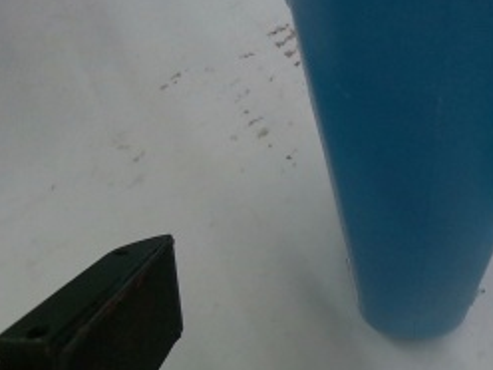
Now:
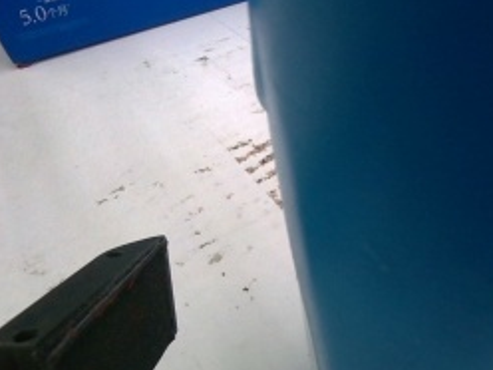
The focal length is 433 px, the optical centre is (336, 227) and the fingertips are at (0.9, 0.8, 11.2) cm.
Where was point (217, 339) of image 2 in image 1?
[269, 196]
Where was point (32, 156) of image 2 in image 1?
[99, 46]
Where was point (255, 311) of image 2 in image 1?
[297, 175]
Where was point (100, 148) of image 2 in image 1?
[155, 37]
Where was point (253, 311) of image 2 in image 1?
[295, 175]
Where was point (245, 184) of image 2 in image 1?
[285, 66]
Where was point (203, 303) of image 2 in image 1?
[255, 168]
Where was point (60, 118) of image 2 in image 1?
[115, 9]
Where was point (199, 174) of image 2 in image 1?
[244, 58]
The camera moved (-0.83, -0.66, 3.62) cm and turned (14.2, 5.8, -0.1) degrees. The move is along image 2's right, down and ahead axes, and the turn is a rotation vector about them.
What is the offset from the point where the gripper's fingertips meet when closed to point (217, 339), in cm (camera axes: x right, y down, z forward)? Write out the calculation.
Same point in image 1: (269, 196)
Lens distortion: small
Without the rotation = (269, 196) rotated by (-14.2, -5.8, 0.1) degrees = (222, 305)
Parallax in y = 305 − 339 = -34 px
Pixels from centre = 305 − 227 = 78 px
Depth = (focal length × move down − pixels from centre × move ahead) ÷ parallax = (433 × (-0.66) − 78 × 3.62) ÷ (-34) = (-285.78 − 282.36) ÷ (-34) = -568.14 ÷ (-34) = 16.7 cm
Right of the camera = (x − centre x) × depth ÷ focal length = (217 − 336) × 16.7 ÷ 433 = -4.6 cm
Down from the camera = (y − centre y) × depth ÷ focal length = (339 − 227) × 16.7 ÷ 433 = 4.3 cm
From the fingertips = (right, down, depth) − fingertips = (-4.6, 4.3, 16.7) − (0.9, 0.8, 11.2) = (-5.5, 3.5, 5.5) cm
Between the fingers? no
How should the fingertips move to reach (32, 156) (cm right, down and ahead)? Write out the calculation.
Same point in image 1: (99, 46)
Lens distortion: small
Without the rotation = (99, 46) rotated by (-14.2, -5.8, 0.1) degrees = (58, 155)
Parallax in x = 58 − 32 = 26 px
Pixels from centre = 58 − 336 = -278 px
Depth = (focal length × move right − pixels from centre × move ahead) ÷ parallax = (433 × (-0.83) − (-278) × 3.62) ÷ 26 = (-359.39 − (-1006.36)) ÷ 26 = 646.97 ÷ 26 = 24.9 cm
Right of the camera ≈ -17.6 cm
Down from the camera ≈ -4.2 cm
From the fingertips = (right, down, depth) − fingertips = (-17.6, -4.2, 24.9) − (0.9, 0.8, 11.2) = (-18.5, -5.0, 13.7) cm
Between the fingers? no
